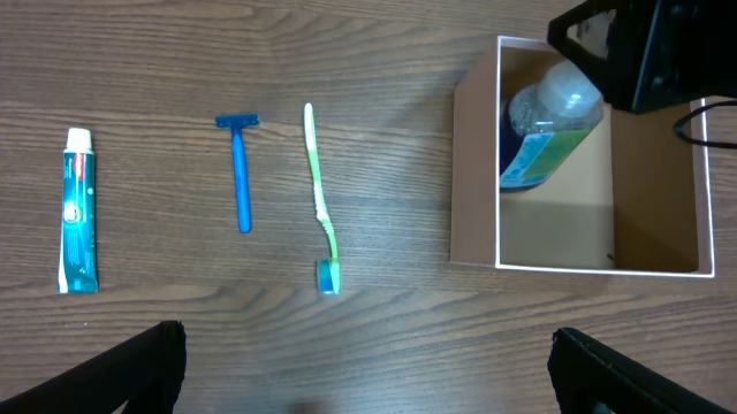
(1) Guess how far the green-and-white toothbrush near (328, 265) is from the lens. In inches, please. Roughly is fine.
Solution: 14 in
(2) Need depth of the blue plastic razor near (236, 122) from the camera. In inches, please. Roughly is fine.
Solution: 14 in
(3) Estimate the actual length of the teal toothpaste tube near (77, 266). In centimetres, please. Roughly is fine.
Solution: 15 cm
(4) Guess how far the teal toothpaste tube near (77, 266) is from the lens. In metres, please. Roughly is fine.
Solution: 0.33 m
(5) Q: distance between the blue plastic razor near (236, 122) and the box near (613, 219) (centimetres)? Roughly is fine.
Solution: 41 cm
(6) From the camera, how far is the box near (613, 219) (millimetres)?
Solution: 405 mm
